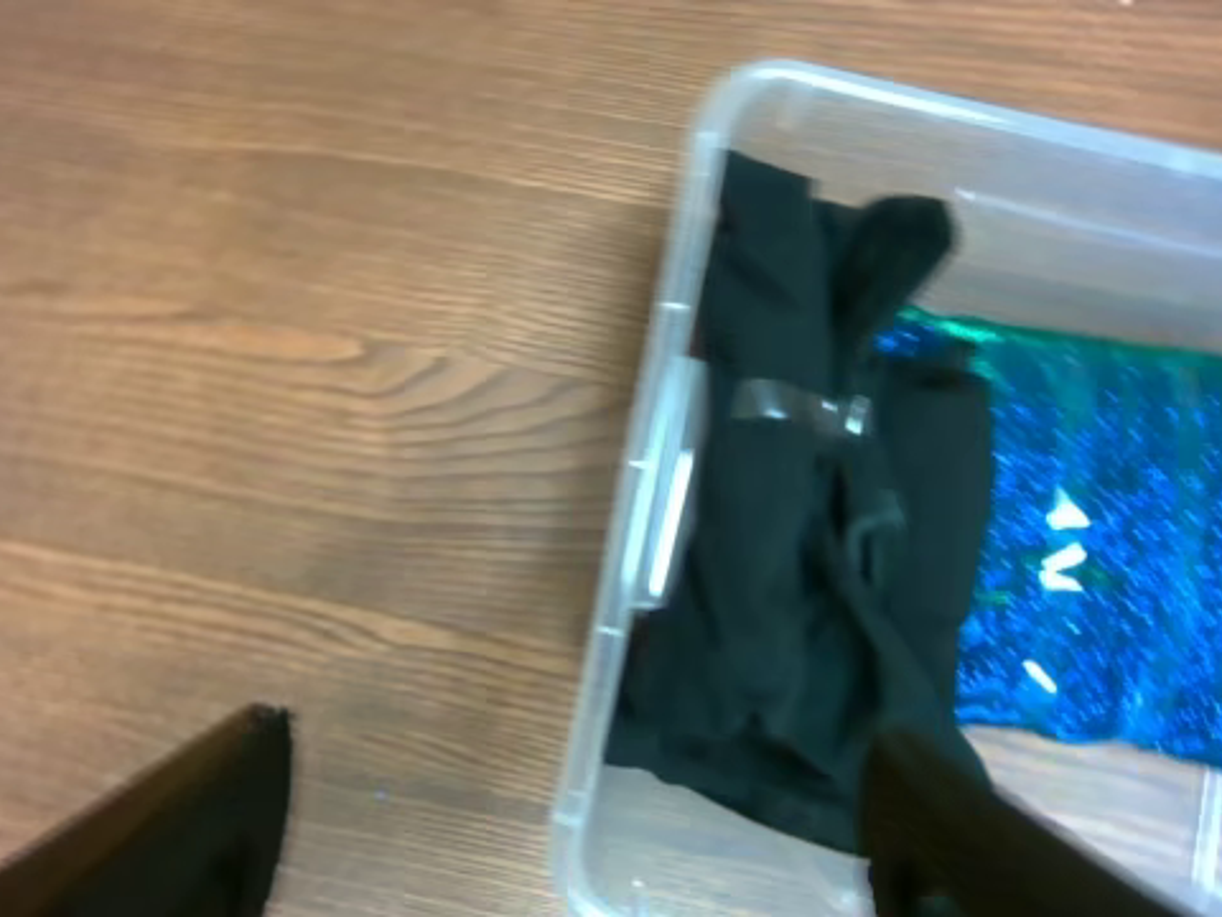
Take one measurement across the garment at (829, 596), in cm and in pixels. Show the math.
Physical size: about 24.1 cm
Endpoints: (782, 829), (911, 200)
Size in the image = sqrt((911 - 782)^2 + (829 - 200)^2) = 642 px
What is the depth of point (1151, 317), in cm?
35.6
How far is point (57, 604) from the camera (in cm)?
38.0
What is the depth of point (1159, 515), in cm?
32.5
